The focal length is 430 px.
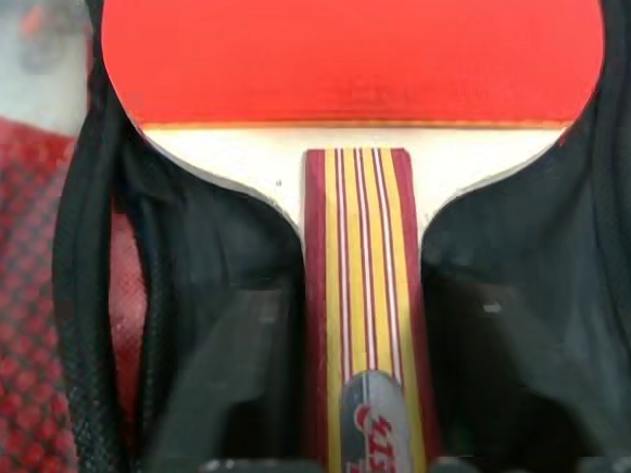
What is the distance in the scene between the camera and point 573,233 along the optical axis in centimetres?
12.3

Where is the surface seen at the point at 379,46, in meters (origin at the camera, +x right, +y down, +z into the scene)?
(0.017, -0.050, 0.112)

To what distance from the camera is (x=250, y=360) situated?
0.06 metres

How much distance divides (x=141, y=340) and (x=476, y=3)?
0.13 m

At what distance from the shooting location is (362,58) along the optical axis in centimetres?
11.1

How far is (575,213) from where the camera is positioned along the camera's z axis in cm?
12.6

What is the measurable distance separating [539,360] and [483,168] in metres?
0.06

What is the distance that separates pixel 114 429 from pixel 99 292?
3.4 centimetres

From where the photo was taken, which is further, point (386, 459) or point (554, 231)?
point (554, 231)

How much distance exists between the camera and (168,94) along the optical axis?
10.6cm

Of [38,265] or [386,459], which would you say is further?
[38,265]

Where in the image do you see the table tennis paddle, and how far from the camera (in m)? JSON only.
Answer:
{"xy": [352, 111], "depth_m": 0.109}

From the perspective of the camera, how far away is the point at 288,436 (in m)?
0.07

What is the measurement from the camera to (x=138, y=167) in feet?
0.38

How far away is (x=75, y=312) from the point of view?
0.350ft

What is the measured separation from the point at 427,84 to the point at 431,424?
0.08 m

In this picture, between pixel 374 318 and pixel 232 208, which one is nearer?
pixel 374 318

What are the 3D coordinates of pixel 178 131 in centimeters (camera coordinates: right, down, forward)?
(-3.4, -2.6, 10.5)
